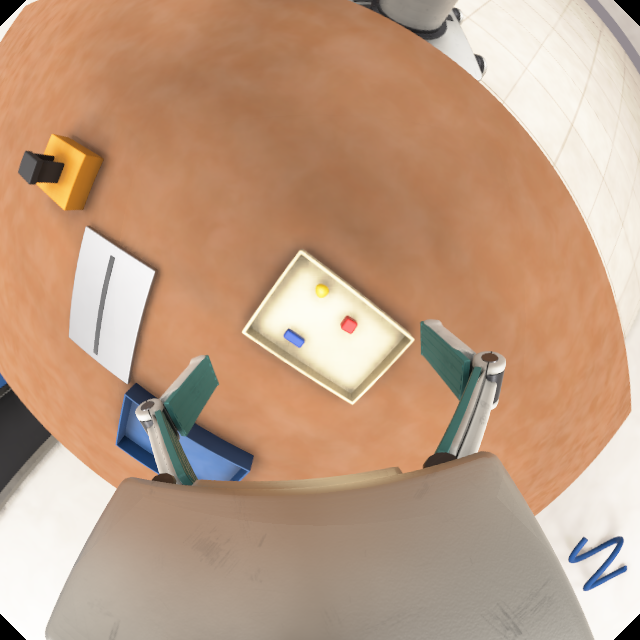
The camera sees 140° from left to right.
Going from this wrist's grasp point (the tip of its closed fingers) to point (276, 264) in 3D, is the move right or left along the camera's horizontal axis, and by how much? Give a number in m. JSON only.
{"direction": "left", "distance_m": 0.034}

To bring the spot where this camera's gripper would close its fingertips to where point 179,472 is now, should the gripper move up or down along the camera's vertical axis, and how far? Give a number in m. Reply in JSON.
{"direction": "down", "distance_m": 0.030}

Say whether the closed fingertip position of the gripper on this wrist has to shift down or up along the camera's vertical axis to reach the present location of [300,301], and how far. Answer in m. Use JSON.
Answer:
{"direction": "up", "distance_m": 0.040}

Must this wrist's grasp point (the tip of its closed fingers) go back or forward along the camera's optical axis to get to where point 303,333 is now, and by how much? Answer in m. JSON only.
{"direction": "forward", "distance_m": 0.072}

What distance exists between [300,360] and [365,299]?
0.09 metres

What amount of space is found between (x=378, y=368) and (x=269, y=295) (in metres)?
0.13

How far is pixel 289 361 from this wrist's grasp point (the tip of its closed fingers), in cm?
7.2

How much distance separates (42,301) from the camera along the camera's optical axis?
230 millimetres

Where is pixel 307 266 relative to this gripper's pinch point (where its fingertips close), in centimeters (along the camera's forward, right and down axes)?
(5.1, -0.7, -6.9)

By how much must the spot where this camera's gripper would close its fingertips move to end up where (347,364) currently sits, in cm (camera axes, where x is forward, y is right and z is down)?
(8.3, 3.1, 2.0)

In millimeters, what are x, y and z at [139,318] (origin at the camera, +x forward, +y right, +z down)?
(231, -191, -2)

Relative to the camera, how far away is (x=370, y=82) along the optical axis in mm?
166

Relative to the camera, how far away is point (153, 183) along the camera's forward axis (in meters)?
0.19

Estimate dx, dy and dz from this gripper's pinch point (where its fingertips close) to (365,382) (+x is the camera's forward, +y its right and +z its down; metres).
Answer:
(0.083, 0.050, 0.039)

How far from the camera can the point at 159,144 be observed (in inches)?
7.13

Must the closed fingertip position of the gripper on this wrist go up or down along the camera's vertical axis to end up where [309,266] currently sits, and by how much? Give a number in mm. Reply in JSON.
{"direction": "up", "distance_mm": 69}

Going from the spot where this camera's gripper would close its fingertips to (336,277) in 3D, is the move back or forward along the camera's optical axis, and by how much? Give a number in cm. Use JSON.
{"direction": "forward", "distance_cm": 4.0}

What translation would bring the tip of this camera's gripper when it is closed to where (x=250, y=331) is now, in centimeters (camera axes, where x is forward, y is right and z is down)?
(6.2, -5.9, -1.3)

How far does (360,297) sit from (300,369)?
3.38 inches

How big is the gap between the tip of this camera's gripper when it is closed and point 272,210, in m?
0.13
